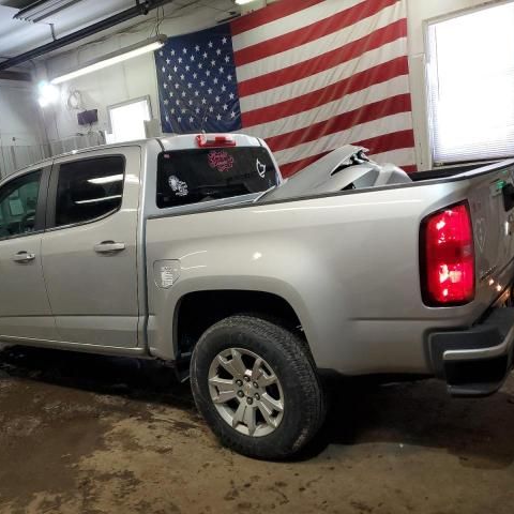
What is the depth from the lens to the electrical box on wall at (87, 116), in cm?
932.8
